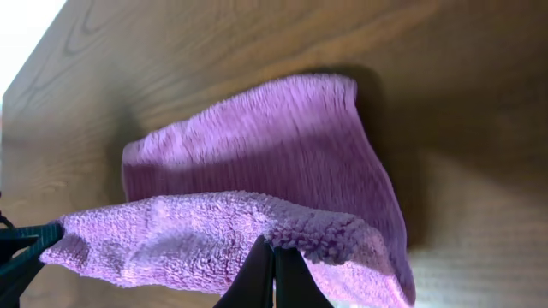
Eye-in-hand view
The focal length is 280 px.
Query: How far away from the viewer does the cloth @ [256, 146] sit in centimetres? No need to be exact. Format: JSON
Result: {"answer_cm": 21}
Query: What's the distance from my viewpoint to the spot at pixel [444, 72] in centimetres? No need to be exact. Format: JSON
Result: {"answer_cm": 15}
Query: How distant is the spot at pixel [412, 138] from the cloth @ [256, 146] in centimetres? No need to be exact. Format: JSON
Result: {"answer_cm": 11}
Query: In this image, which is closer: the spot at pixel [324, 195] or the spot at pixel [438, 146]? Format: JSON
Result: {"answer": "spot at pixel [438, 146]"}
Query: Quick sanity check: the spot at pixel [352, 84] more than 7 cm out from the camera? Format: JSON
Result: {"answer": true}
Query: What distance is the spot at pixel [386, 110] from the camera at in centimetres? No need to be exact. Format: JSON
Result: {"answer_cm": 16}
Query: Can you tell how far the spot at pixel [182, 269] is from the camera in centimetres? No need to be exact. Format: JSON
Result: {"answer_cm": 16}
